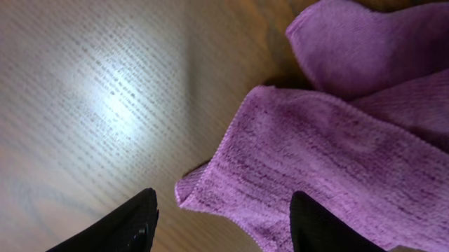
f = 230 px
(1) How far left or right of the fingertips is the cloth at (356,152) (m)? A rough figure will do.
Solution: 0.08 metres to the right.
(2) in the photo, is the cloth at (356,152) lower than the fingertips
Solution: No.
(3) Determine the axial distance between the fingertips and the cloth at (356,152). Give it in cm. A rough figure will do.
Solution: 4 centimetres.
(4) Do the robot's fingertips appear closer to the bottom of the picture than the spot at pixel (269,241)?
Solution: No.
